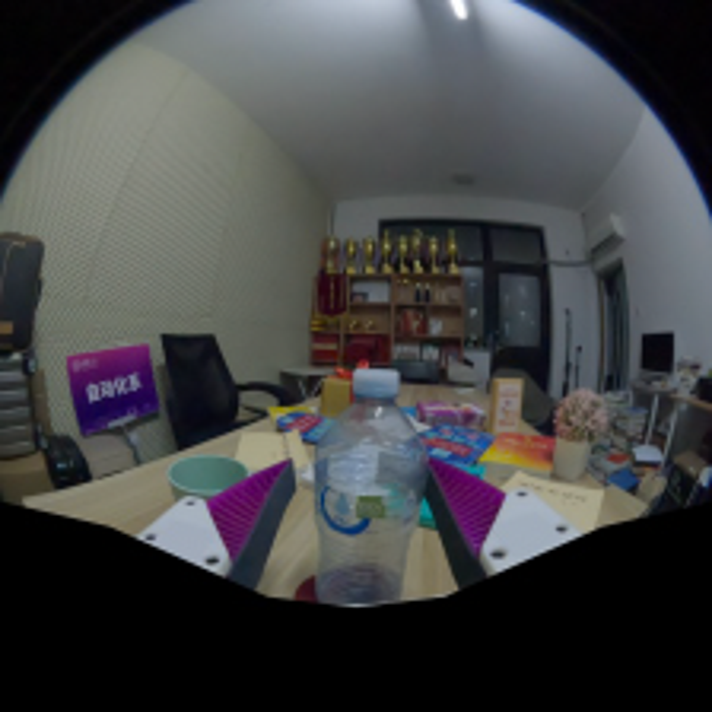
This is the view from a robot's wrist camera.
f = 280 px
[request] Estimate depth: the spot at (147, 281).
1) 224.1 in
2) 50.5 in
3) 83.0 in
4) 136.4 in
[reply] 2
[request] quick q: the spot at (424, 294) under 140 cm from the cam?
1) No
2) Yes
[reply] 1
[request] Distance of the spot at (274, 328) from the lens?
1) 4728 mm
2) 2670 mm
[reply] 2
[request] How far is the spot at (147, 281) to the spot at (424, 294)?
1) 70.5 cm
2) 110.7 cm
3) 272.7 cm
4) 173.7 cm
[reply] 3
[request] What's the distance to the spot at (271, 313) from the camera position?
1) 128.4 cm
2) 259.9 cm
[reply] 2
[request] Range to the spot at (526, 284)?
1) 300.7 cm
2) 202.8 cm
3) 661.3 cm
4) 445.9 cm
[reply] 1
